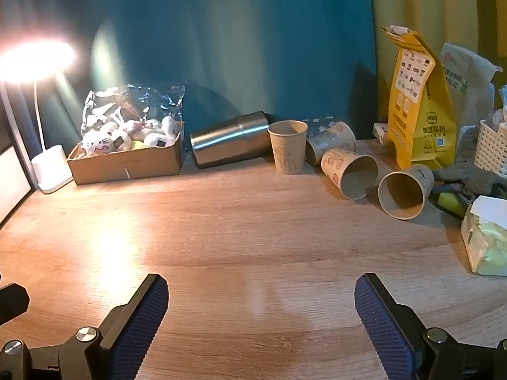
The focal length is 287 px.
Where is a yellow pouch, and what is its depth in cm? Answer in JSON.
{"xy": [418, 112], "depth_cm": 39.1}
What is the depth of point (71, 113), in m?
0.54
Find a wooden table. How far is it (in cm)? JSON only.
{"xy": [242, 247], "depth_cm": 37.0}
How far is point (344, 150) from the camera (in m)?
0.45
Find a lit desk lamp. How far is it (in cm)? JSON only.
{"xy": [49, 169], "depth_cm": 52.7}
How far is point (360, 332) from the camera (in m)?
0.25
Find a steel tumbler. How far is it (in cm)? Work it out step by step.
Pixel: (230, 139)
Endpoints: (192, 149), (267, 131)
Span in the image = sqrt((267 - 192)**2 + (149 - 131)**2) = 77 px
True span ~ 14.9 cm
Distance from the camera = focal length * true span / span in the image = 287 * 14.9 / 77 = 55.5 cm
